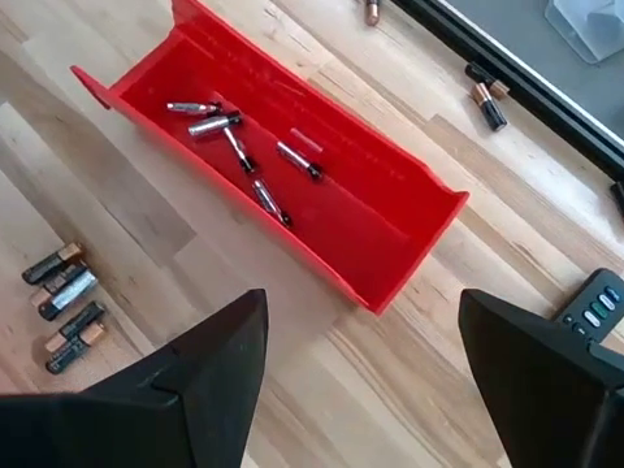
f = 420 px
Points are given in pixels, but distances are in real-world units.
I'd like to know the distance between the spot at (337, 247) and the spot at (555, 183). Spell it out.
Twenty-two centimetres

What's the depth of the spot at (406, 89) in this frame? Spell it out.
Forty-two centimetres

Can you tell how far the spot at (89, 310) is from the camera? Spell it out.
Thirty-five centimetres

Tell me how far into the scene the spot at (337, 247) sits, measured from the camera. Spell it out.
Thirty-seven centimetres

